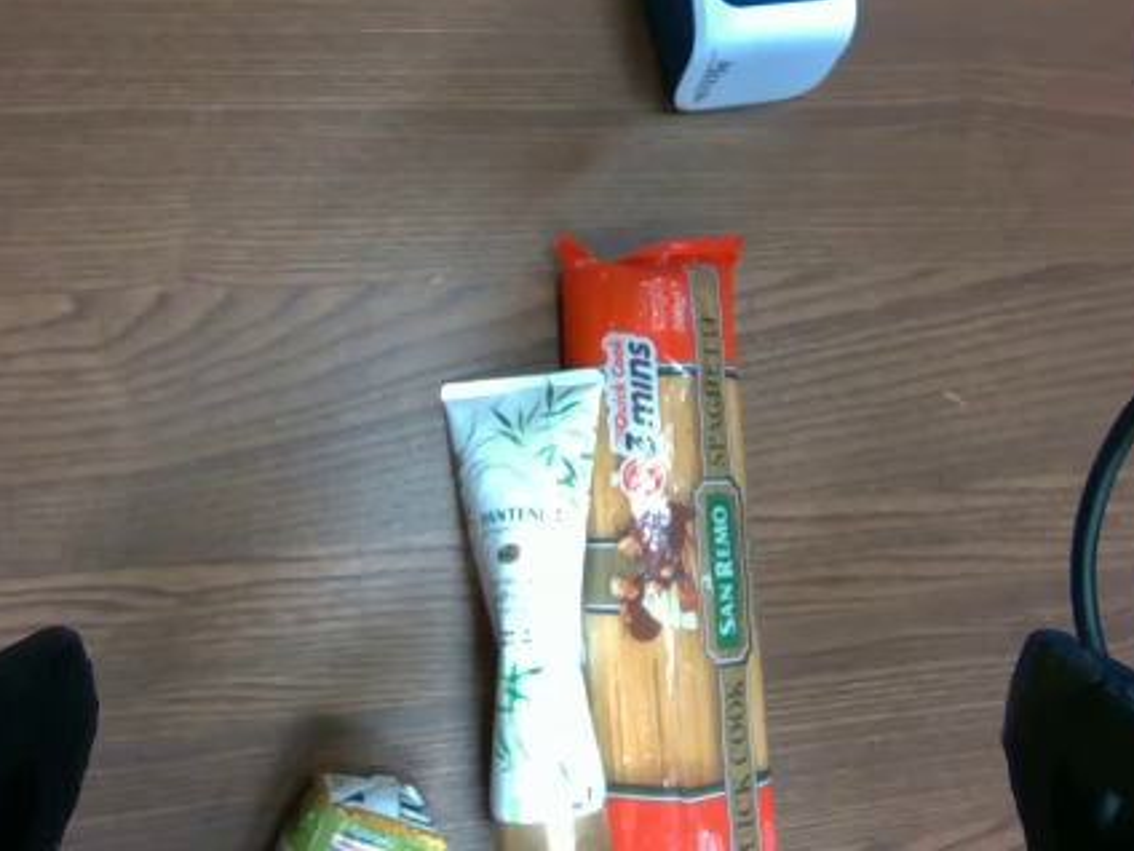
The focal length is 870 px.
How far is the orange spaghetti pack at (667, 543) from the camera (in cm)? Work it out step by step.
Real span: about 7.3 cm
Opposite edges: (589, 549), (746, 539)
Span in the image = sqrt((746 - 589)^2 + (549 - 539)^2) = 157 px
Distance = focal length * real span / span in the image = 870 * 7.3 / 157 = 40.5 cm
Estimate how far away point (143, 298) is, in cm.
39.5
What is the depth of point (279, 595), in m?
0.381
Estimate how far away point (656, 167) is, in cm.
46.0
